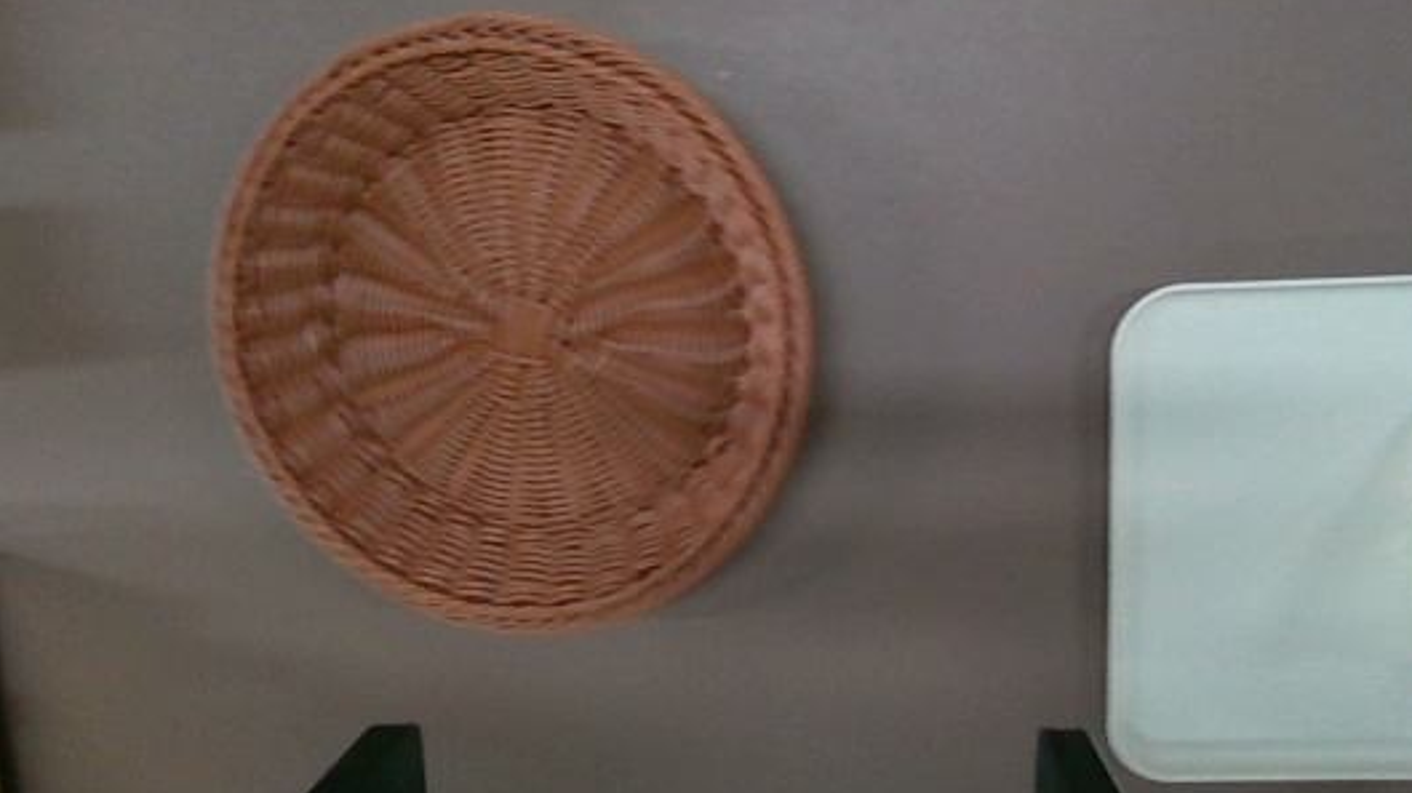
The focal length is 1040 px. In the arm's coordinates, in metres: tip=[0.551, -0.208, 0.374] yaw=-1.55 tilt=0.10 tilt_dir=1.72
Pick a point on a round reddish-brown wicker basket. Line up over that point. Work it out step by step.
Round reddish-brown wicker basket: pixel (516, 329)
Going straight down, the gripper lands at: (859, 381)
Offset right in the picture ≈ -0.172 m
Offset up in the picture ≈ 0.028 m
Picture right, in the arm's axes = (cos(yaw), sin(yaw)) = (cos(-1.55), sin(-1.55)) = (0.021, -1.000)
Picture up, in the arm's axes = (-sin(yaw), cos(yaw)) = (1.000, 0.021)
Move = offset right × picture right + offset up × picture up = -0.172 × (0.021, -1.000) + 0.028 × (1.000, 0.021) = (0.024, 0.173) m
New position = tip + move = (0.551, -0.208) + (0.024, 0.173) = (0.575, -0.035) m
Distance to move = √(0.024² + 0.173²) = 0.175 m
Lined up before the move (within 0.02 m)? 0.175 ≥ 0.02, so no
